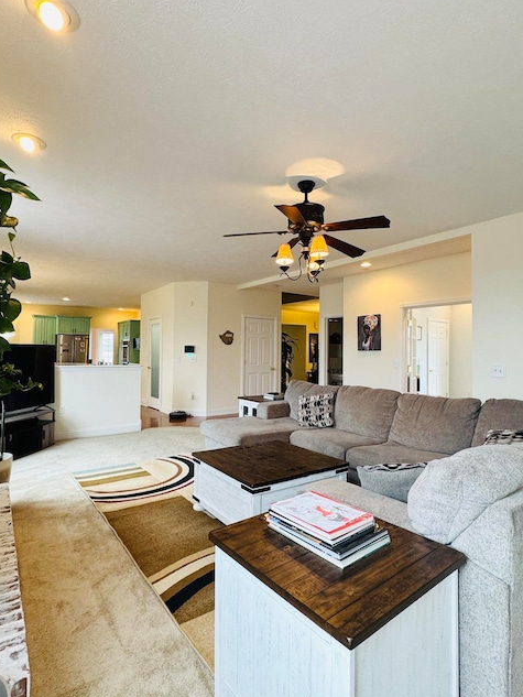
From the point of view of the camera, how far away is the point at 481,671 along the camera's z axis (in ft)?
3.97

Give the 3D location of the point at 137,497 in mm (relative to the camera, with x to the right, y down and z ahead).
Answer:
(-1083, 1292, 3336)

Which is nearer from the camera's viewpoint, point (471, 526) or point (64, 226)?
point (471, 526)

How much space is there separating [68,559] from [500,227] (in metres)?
4.58

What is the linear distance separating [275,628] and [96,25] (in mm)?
2273

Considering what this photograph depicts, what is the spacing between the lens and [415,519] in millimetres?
1358

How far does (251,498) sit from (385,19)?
242 cm

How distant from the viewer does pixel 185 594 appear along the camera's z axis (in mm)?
2017

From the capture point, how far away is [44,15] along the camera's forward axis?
1468 mm

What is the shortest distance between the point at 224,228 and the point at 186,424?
3743 mm

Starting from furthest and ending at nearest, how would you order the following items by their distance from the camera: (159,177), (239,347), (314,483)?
(239,347), (159,177), (314,483)

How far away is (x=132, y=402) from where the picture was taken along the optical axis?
5983 millimetres

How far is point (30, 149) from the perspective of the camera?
2547mm

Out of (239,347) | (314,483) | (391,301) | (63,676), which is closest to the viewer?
(63,676)

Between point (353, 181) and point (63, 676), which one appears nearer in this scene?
point (63, 676)

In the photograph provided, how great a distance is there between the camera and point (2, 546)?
1893mm

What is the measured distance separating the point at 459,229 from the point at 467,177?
4.42 ft

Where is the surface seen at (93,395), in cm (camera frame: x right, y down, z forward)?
(-251, 70, 568)

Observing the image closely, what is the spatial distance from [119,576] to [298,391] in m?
2.79

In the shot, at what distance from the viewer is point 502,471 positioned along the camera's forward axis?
1275mm

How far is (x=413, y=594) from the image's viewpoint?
103 cm

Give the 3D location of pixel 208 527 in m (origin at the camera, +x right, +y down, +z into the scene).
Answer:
(-0.37, 1.27, 2.72)

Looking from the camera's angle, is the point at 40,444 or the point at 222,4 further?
the point at 40,444
